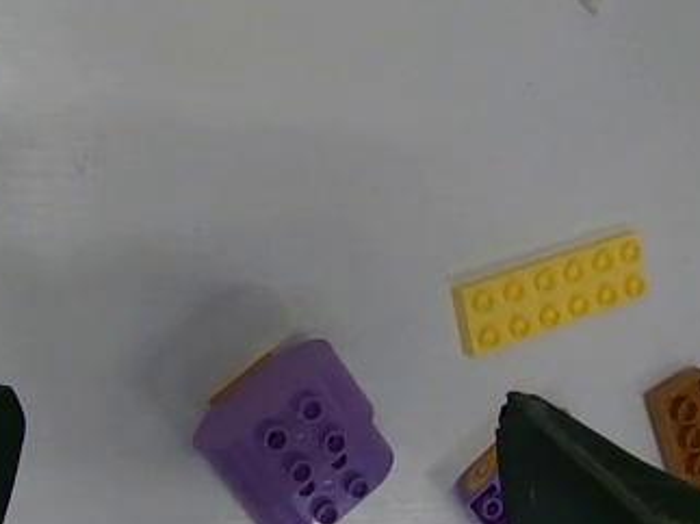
(1) If this camera image were flipped horizontally twice, which side of the orange-brown brick @ (685, 416) would the purple lego @ (291, 438) be on: right or left? Return JSON.
Solution: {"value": "left"}
(2) Filling the blank in 'the orange-brown brick @ (685, 416) is to the ___ of the purple lego @ (291, 438)', which word makes it true, right or left? Return JSON.
Solution: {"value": "right"}
